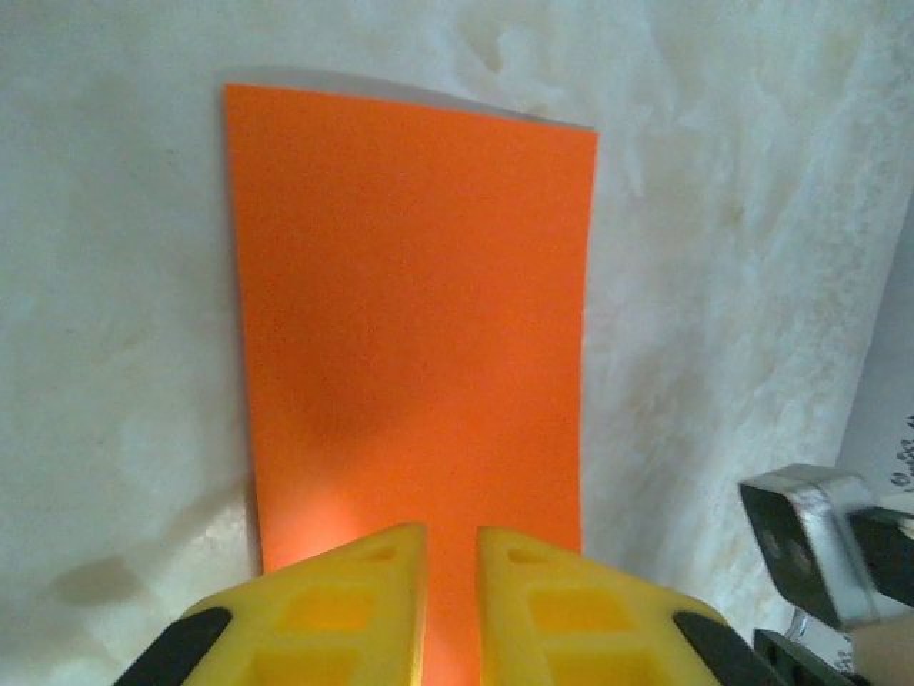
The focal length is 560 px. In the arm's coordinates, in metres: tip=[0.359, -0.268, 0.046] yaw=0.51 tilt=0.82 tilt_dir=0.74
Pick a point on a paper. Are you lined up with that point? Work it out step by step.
Paper: at (414, 315)
Going straight down, the gripper lands at: (349, 490)
Offset right in the image ≈ 0.018 m
Offset up in the image ≈ 0.034 m
Image right, in the arm's axes = (cos(yaw), sin(yaw)) = (cos(0.51), sin(0.51)) = (0.873, 0.488)
Image up, in the arm's axes = (-sin(yaw), cos(yaw)) = (-0.488, 0.873)
Move = offset right · image right + offset up · image up = 0.018 · (0.873, 0.488) + 0.034 · (-0.488, 0.873) = (-0.001, 0.038) m
Target = tip + move = (0.359, -0.268) + (-0.001, 0.038) = (0.358, -0.230) m
Distance to move = √((-0.001)² + 0.038²) = 0.038 m
Lined up (within 0.02 m)? 0.038 ≥ 0.02, so no
